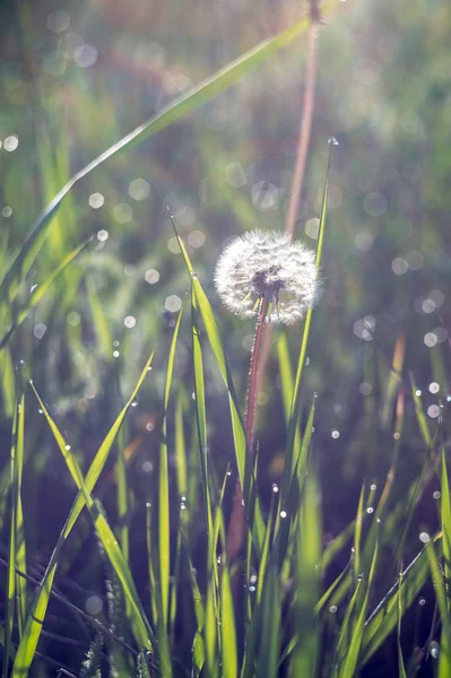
Relative to the camera, the thin brown stem located at (301,164) sits at a depth of 21.6 inches.
The Euclidean distance from the arched grass blade located at (68,527) to the white dandelion puff located at (268,277) measures 5.2 inches.
The vector from the blade of grass with dew located at (306,332) to the thin brown stem located at (301,164) has a length of 6.4 inches.
The dandelion stem located at (249,431) has a depth from the camera of 17.1 inches.
Measured end to end, the arched grass blade located at (68,527) is approximately 4.7 inches.
